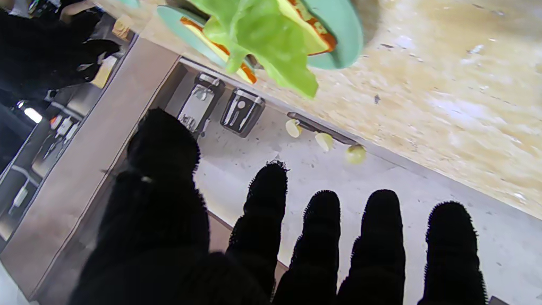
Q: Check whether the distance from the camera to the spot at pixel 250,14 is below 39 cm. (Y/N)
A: Y
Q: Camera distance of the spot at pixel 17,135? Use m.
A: 3.586 m
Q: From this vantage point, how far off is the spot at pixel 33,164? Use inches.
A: 35.6 in
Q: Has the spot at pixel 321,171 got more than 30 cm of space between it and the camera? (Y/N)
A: Y
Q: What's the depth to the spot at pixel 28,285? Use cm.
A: 78.3 cm
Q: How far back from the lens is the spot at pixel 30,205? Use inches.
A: 34.0 in
